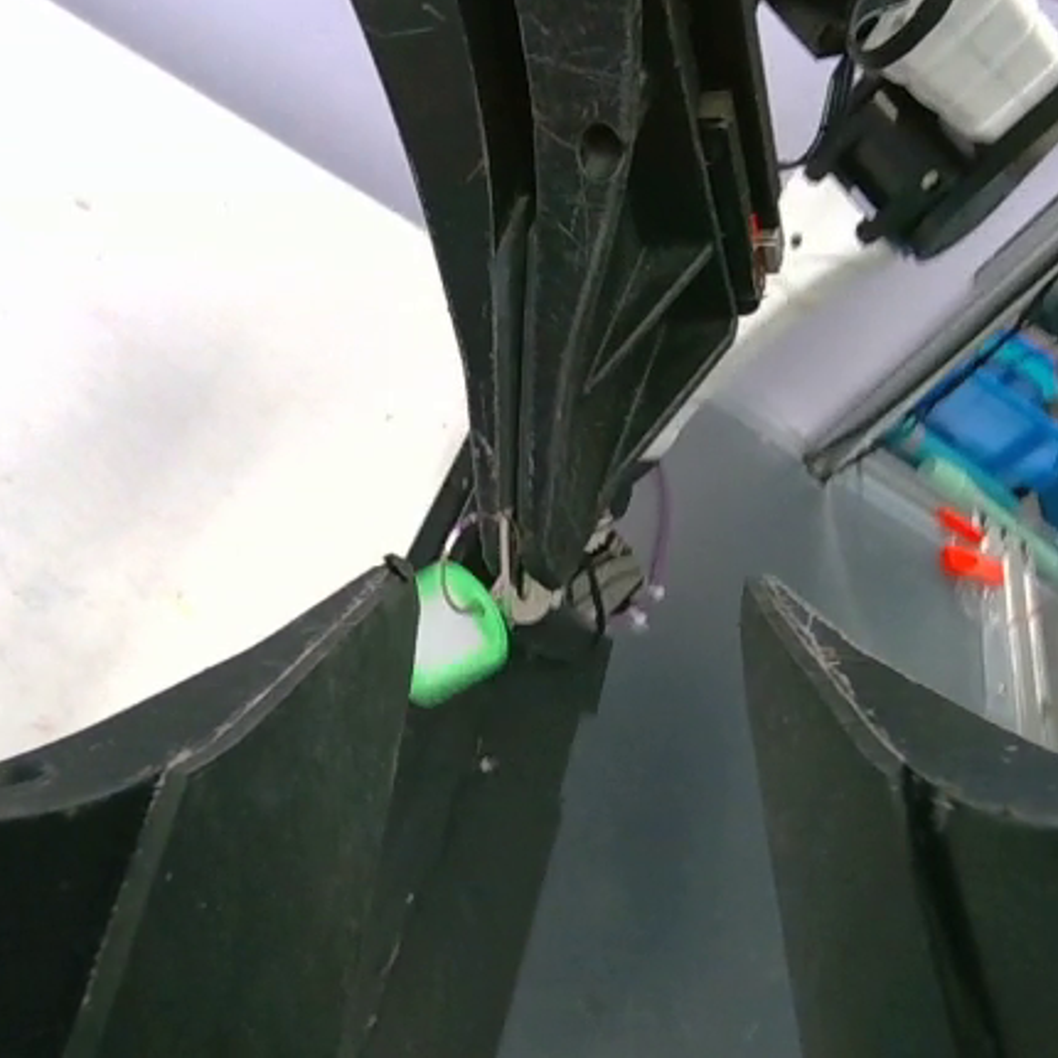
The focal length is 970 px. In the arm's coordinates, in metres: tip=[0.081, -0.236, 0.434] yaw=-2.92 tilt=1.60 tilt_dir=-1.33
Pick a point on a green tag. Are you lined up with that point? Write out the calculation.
Green tag: pixel (458, 650)
Spot straight below the gripper: (112, 1056)
Gap right in the image ~ -0.003 m
Gap up in the image ~ 0.009 m
Image right, in the arm's axes = (cos(yaw), sin(yaw)) = (cos(-2.92), sin(-2.92)) = (-0.976, -0.220)
Image up, in the arm's axes = (-sin(yaw), cos(yaw)) = (0.220, -0.976)
Move = gap right * image right + gap up * image up = -0.003 * (-0.976, -0.220) + 0.009 * (0.220, -0.976) = (0.005, -0.008) m
Goal = tip + move = (0.081, -0.236) + (0.005, -0.008) = (0.086, -0.244) m
Distance to move = sqrt(0.005**2 + (-0.008)**2) = 0.009 m
Lined up (within 0.02 m)? 0.009 < 0.02, so yes
